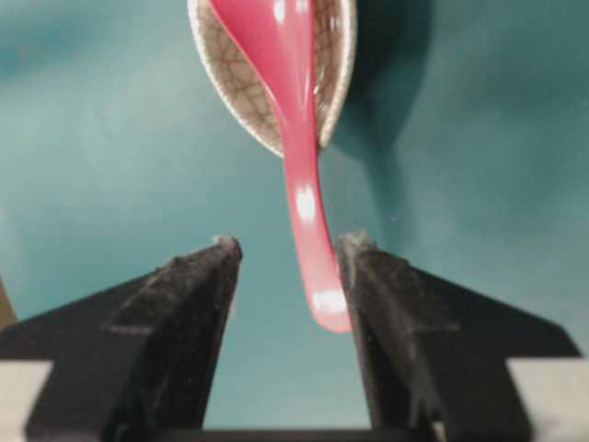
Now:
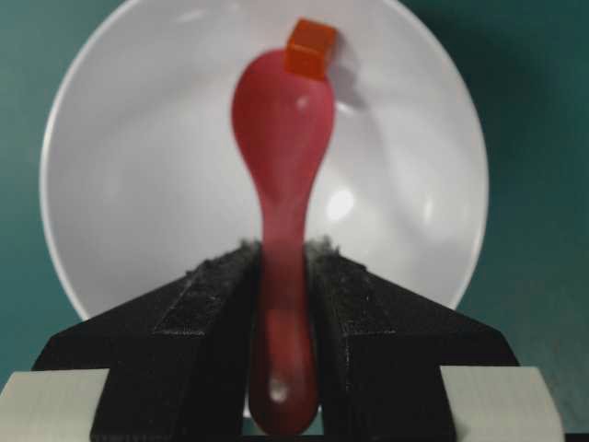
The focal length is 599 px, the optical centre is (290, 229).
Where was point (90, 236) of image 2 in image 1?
out of view
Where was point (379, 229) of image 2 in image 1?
out of view
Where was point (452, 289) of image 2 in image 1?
out of view
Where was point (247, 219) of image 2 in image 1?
out of view
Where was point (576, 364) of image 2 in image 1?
out of view
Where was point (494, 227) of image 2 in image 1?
out of view
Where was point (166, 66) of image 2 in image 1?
out of view
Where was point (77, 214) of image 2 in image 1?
out of view
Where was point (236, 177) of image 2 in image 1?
out of view
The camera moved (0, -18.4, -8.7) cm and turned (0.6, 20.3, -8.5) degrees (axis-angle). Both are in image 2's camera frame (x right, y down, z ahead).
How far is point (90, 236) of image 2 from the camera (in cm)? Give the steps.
In image 1: out of view, so can't triangulate
Estimated depth ~ 23.3 cm
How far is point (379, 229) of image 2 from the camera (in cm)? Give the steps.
In image 1: out of view, so can't triangulate
Estimated depth ~ 23.9 cm
